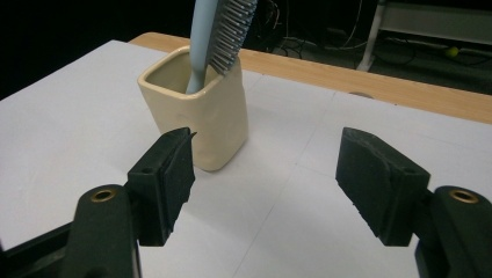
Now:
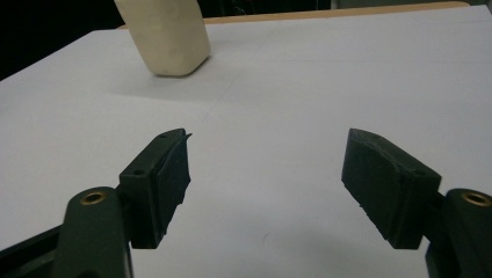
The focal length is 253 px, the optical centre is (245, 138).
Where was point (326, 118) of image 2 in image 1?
out of view
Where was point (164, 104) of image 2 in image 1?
[182, 222]
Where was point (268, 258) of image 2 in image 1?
out of view
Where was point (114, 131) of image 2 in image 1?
hidden
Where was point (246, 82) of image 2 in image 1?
[291, 213]
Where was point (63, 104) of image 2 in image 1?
[61, 173]
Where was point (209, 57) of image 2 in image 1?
[244, 138]
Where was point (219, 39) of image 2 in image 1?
[258, 106]
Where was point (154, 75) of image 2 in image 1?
hidden
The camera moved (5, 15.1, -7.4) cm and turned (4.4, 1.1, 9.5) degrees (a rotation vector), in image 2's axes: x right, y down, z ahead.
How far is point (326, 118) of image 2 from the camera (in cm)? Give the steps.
Same point in image 1: out of view, so can't triangulate
Estimated depth ~ 23.5 cm
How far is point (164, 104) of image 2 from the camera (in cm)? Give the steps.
Same point in image 1: (182, 222)
Lens distortion: small
Without the rotation = (182, 222) rotated by (-4.4, -1.1, -9.5) degrees = (192, 255)
Shift in y = 255 - 104 = 151 px
Pixels from centre = 255 - 138 = 117 px
Depth = (focal length * move down - pixels from centre * move ahead) / shift = (253 * 15.1 - 117 * (-7.4)) / 151 = (3820.3 - (-865.8)) / 151 = 4686.1 / 151 = 31.0 cm
